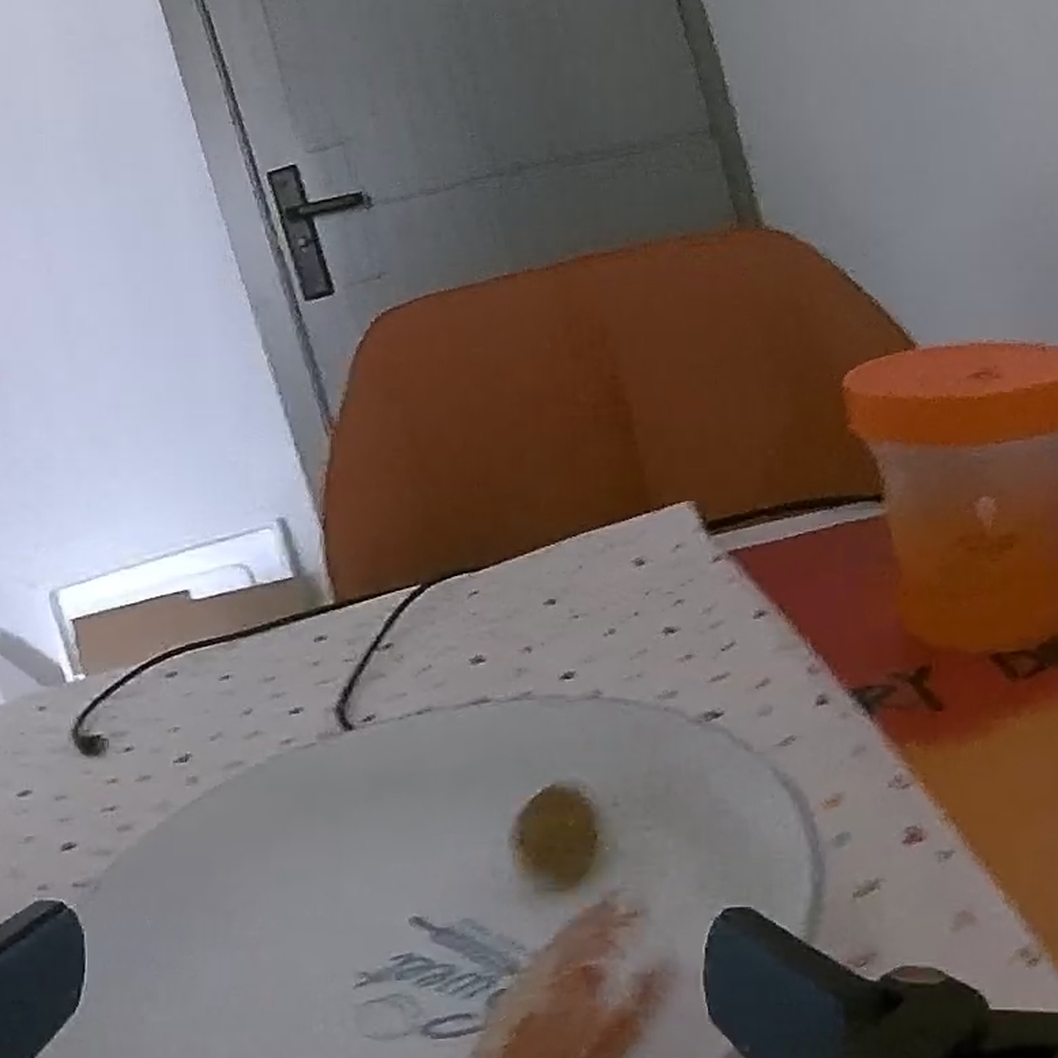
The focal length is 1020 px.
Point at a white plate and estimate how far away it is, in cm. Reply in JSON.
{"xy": [273, 1034], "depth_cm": 26.5}
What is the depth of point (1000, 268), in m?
0.91
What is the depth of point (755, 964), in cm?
11.1
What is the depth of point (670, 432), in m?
0.74
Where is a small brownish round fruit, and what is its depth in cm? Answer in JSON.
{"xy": [560, 831], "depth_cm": 29.0}
